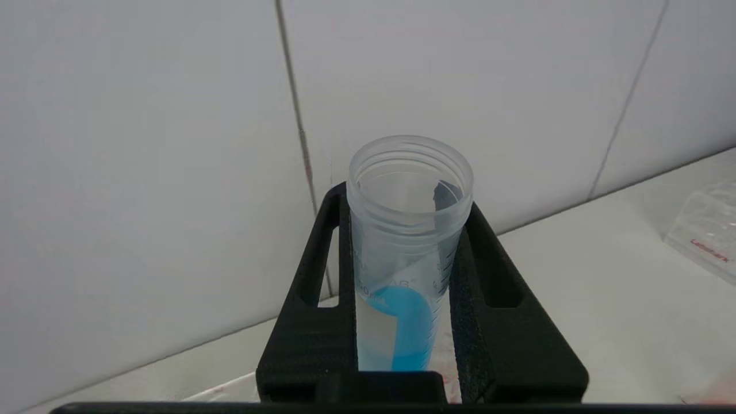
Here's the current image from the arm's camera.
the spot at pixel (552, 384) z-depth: 6.1 cm
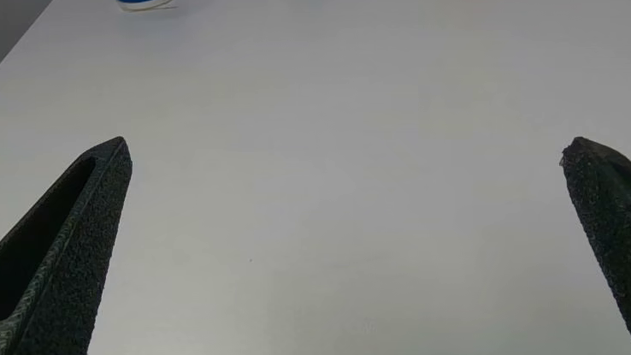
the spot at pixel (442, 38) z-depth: 41.4 cm
